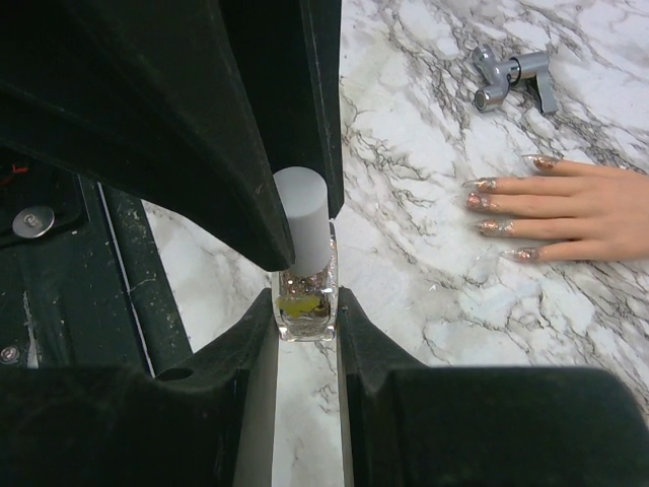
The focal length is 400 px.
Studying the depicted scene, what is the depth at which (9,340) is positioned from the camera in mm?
261

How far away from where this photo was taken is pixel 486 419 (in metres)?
0.032

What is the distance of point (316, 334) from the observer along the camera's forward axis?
5.26 inches

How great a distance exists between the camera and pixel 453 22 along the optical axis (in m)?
0.457

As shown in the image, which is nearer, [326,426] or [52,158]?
[52,158]

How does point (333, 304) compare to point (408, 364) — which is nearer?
point (408, 364)

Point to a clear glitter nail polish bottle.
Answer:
(302, 294)

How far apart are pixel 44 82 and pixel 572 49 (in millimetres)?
533

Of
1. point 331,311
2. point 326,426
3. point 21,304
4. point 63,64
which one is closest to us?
point 63,64

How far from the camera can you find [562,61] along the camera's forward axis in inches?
16.94

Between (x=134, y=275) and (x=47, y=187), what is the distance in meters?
0.110

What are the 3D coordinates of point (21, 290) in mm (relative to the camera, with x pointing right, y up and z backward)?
(-217, -32, -279)

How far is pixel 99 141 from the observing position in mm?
81

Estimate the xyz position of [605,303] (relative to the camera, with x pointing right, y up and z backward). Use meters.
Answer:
(0.208, -0.043, -0.293)

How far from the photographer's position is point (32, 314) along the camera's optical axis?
0.893 ft

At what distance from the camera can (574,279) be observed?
302mm

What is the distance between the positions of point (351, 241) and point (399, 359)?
229mm

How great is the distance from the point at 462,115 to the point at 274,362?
339mm
